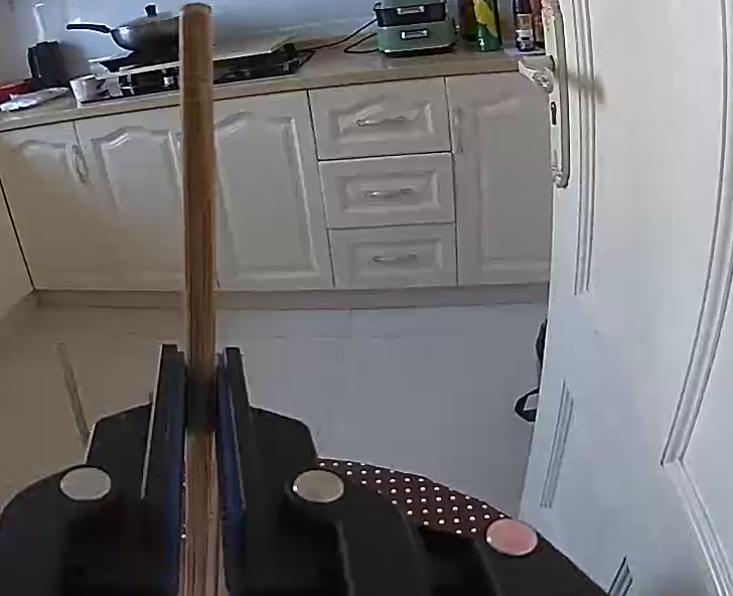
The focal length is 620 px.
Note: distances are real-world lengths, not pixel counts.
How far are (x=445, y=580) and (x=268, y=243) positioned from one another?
6.210ft

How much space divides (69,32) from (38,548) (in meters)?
2.539

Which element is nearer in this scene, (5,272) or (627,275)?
(627,275)

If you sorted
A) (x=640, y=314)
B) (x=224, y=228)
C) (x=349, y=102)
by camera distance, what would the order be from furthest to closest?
(x=224, y=228), (x=349, y=102), (x=640, y=314)

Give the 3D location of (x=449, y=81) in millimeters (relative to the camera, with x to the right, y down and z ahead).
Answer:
(245, -572, 1619)

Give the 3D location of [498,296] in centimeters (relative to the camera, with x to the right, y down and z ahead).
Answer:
(42.0, 0.3, 194.1)

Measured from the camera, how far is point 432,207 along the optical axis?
5.949 ft

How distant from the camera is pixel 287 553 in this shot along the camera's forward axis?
0.078m

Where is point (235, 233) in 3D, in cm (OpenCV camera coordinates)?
(-41.3, -20.4, 192.8)

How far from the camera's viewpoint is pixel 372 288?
77.76 inches

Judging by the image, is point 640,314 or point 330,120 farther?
point 330,120

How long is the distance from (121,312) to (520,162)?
4.701 ft

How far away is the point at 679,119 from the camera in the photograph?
46.2cm

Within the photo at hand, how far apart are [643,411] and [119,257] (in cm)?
185.2

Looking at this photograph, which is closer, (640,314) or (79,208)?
(640,314)

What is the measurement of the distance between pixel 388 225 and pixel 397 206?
65 mm

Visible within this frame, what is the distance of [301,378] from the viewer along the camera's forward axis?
1.730m

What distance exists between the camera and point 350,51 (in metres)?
1.902

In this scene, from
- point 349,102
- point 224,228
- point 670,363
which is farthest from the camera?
point 224,228

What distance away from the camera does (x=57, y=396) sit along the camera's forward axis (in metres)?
1.684

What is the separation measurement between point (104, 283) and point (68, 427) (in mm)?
698

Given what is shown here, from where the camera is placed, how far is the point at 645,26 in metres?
0.484

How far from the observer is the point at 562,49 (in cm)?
68.1
